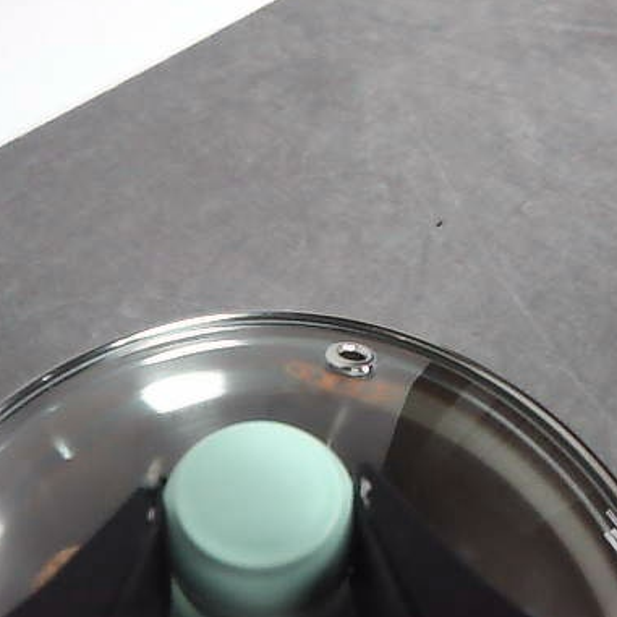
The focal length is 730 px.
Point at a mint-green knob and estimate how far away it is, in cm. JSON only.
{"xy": [261, 504], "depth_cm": 10.9}
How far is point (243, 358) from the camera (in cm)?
19.1
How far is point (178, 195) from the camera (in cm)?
47.3
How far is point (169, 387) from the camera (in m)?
0.187
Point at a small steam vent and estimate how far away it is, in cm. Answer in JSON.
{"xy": [347, 357], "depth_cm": 18.8}
